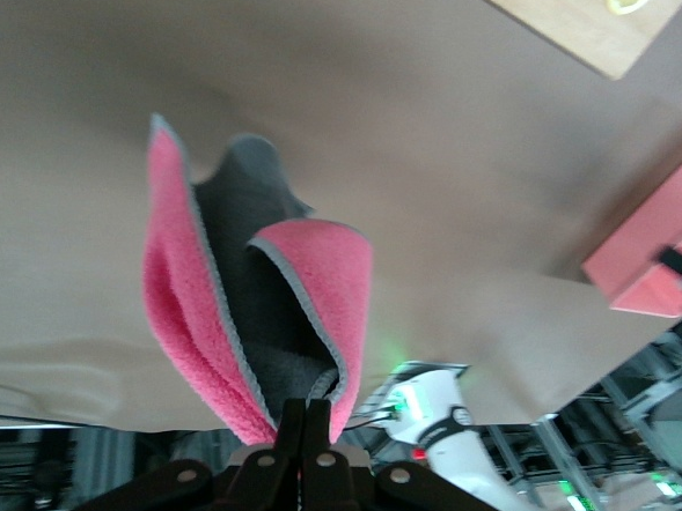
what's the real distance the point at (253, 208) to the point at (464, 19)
about 35.7 cm
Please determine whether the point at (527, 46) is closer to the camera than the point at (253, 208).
nope
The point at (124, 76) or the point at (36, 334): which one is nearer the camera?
the point at (124, 76)
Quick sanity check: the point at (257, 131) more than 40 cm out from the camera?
yep
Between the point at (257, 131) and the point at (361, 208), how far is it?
about 18.7 cm
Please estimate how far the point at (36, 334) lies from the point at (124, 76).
about 40.2 cm
